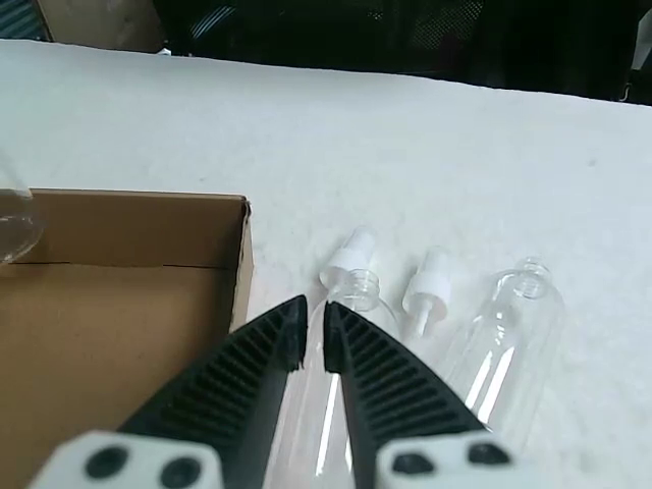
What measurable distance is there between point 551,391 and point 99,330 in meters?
0.246

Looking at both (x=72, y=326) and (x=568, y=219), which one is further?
(x=568, y=219)

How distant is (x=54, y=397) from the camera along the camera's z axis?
0.746ft

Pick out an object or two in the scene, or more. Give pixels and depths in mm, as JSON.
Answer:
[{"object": "open-necked bottle", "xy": [515, 331], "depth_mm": 268}]

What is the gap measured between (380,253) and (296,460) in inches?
5.59

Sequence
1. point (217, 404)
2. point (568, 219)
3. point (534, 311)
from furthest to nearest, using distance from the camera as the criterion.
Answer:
1. point (568, 219)
2. point (534, 311)
3. point (217, 404)

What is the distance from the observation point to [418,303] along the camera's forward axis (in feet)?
0.880

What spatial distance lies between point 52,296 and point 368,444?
9.78 inches

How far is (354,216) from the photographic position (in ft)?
1.088

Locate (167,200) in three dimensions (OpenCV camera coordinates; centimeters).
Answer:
(-8.6, -2.3, 23.7)

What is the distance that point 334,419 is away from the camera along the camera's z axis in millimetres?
227

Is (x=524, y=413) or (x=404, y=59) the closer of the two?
(x=524, y=413)

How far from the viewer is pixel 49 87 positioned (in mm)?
442

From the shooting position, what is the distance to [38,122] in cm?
39.9

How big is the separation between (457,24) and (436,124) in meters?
0.285

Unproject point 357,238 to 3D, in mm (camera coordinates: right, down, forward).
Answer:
(15, -4, 303)

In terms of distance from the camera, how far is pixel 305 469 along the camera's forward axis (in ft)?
0.692

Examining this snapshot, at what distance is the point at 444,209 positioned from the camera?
342 mm
